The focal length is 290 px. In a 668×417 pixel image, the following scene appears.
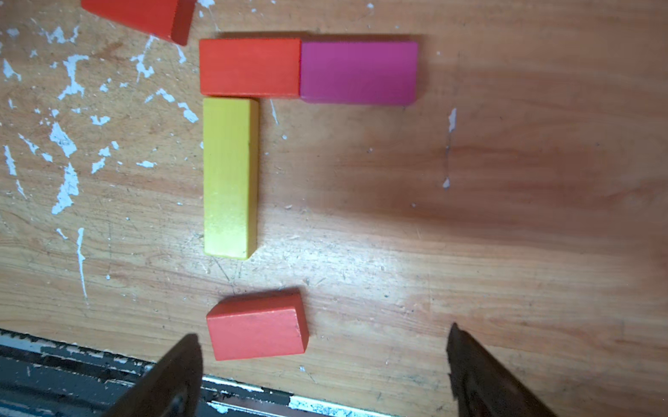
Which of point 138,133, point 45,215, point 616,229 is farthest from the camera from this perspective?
point 45,215

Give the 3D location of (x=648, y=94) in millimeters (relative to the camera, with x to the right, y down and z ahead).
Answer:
(159, -54, 145)

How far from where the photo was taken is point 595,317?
0.562 ft

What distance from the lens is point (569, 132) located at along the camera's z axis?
153mm

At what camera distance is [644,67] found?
0.470 ft

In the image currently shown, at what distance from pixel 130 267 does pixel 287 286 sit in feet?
0.376

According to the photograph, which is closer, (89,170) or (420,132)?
(420,132)

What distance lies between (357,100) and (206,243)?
119mm

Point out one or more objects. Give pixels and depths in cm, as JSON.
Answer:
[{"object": "yellow block", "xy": [230, 176], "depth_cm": 16.6}, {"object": "orange-red block", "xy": [249, 68], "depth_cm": 15.1}, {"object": "magenta block", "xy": [358, 72], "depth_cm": 14.5}, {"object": "loose red block", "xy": [256, 328], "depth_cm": 18.3}]

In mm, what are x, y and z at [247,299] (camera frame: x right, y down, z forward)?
(-59, 57, 198)

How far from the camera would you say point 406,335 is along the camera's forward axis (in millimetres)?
188

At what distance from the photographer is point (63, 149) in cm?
19.2

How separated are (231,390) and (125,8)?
240 mm

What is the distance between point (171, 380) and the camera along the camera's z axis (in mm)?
80

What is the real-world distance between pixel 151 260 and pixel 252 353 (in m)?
0.093

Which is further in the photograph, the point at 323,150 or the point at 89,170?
the point at 89,170

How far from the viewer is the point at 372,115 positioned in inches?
6.44

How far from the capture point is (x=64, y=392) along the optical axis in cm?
23.6
